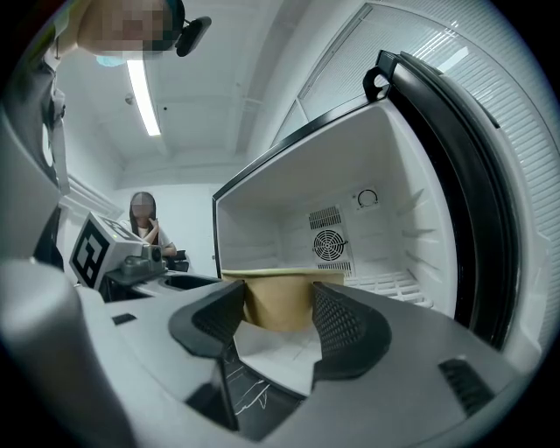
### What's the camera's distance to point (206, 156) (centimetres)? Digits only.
263.1

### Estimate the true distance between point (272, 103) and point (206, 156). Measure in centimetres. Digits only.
198.9

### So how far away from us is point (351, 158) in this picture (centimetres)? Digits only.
19.9

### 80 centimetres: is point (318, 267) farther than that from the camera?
no

